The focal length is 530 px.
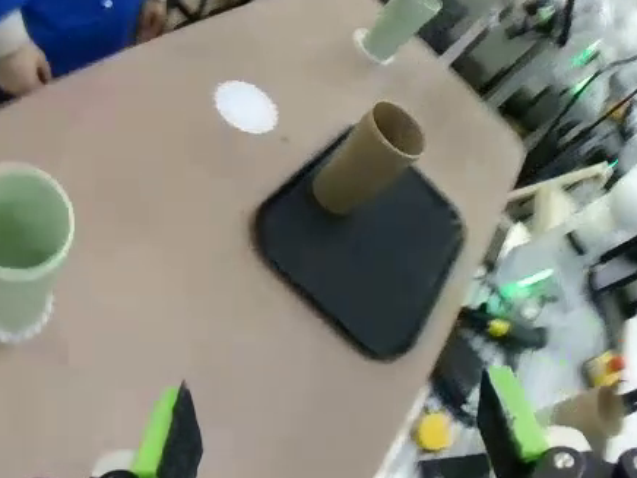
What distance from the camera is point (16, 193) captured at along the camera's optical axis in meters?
0.363

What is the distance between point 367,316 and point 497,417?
54.6 cm

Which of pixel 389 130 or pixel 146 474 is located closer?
pixel 146 474

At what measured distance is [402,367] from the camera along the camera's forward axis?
25.87 inches

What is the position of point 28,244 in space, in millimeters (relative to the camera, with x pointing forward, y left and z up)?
(421, 256, -8)

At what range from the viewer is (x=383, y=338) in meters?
0.658

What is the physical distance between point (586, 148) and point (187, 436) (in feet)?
8.370

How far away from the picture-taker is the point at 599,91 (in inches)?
87.46

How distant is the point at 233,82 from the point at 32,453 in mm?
556

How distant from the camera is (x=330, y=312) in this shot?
0.625 metres

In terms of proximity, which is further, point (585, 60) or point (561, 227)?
point (585, 60)

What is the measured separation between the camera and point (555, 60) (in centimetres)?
225.0

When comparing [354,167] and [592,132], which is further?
[592,132]

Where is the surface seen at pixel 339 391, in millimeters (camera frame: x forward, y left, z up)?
(595, -23, -175)

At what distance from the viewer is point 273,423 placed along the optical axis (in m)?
0.535

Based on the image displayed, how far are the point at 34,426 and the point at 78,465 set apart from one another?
0.052 m

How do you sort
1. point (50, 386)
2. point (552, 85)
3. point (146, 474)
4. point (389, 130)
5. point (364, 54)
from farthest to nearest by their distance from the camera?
point (552, 85) → point (364, 54) → point (389, 130) → point (50, 386) → point (146, 474)

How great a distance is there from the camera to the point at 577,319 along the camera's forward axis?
1.186m

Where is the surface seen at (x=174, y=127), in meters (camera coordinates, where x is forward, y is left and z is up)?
(0.648, 0.184, 0.139)

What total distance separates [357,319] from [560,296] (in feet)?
2.078

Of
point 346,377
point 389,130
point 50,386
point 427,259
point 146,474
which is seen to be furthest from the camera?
point 427,259

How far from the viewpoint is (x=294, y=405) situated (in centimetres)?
55.8

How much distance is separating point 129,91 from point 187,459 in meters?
0.604
